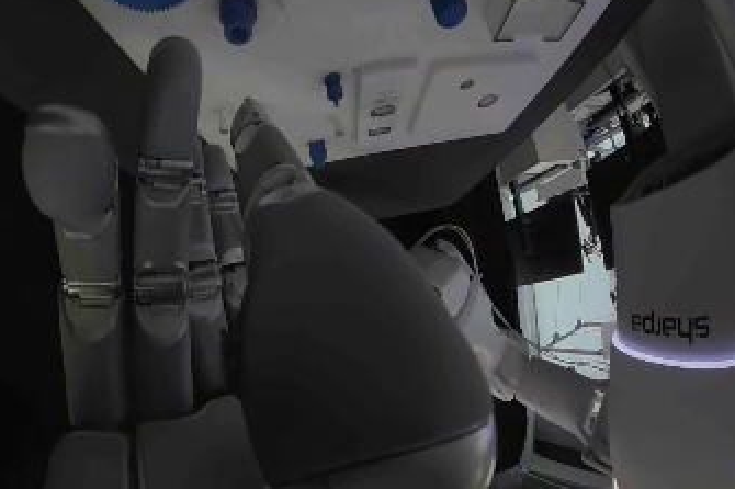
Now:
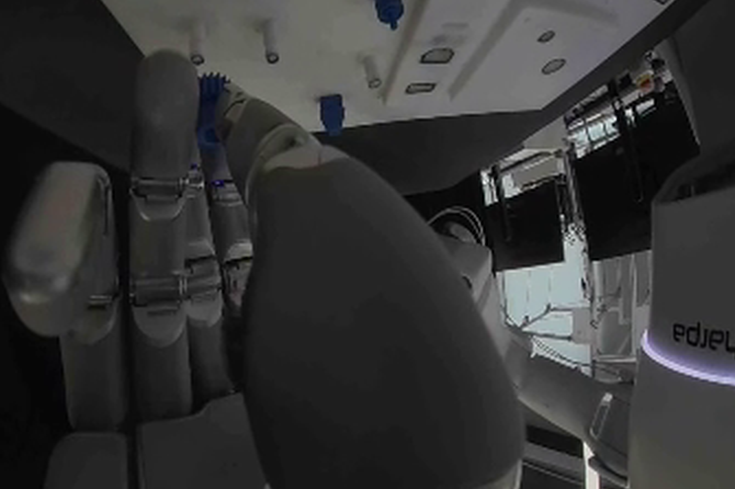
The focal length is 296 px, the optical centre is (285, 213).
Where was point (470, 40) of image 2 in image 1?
[405, 97]
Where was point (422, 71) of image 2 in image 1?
[376, 120]
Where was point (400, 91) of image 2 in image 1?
[364, 134]
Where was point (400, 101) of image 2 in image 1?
[367, 141]
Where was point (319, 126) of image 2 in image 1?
[309, 161]
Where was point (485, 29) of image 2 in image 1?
[414, 89]
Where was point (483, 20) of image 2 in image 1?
[408, 84]
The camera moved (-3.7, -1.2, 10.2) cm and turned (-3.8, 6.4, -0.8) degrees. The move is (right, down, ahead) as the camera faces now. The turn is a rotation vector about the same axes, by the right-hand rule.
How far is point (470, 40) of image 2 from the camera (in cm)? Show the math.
Match in image 1: (405, 97)
Lens distortion: too large to triangulate
Depth by eye: about 15.8 cm
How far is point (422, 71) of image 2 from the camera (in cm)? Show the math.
Match in image 1: (376, 120)
Lens distortion: too large to triangulate
Depth by eye: about 19.1 cm
